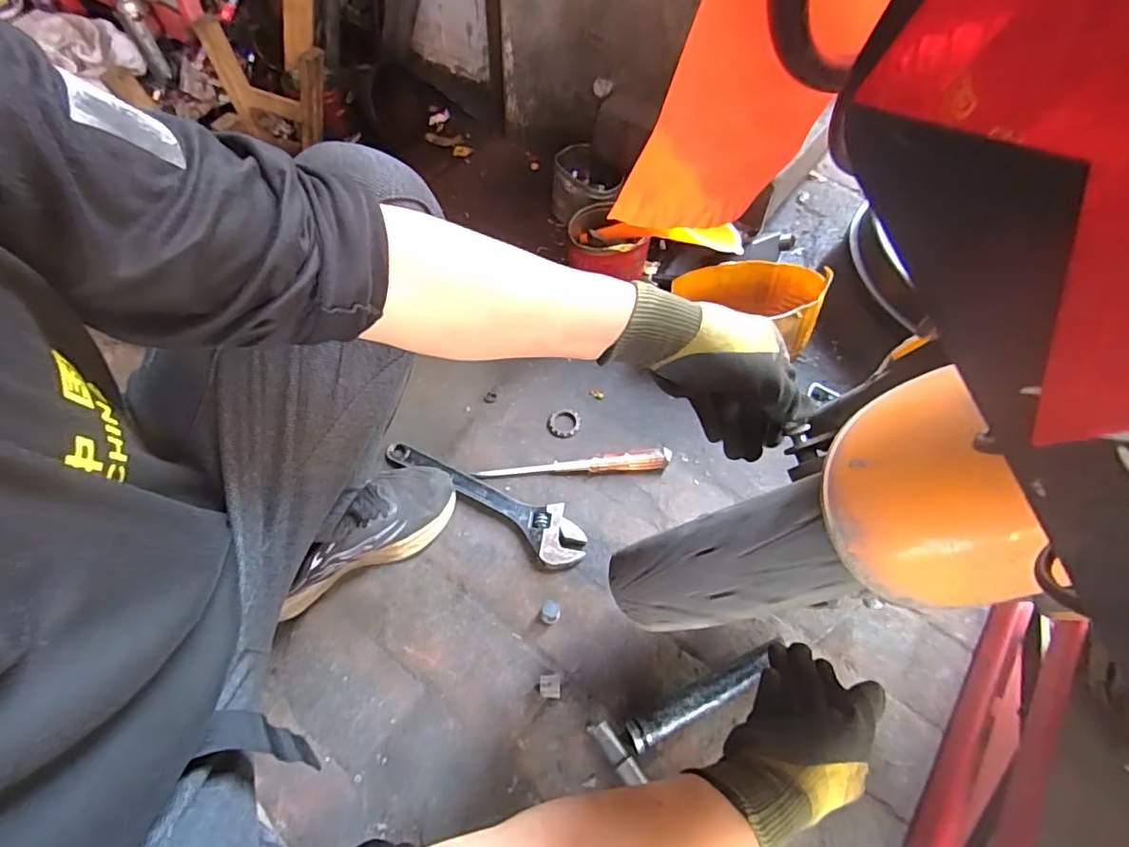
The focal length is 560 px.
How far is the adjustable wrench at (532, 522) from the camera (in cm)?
70.0
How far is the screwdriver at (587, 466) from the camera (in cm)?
72.6
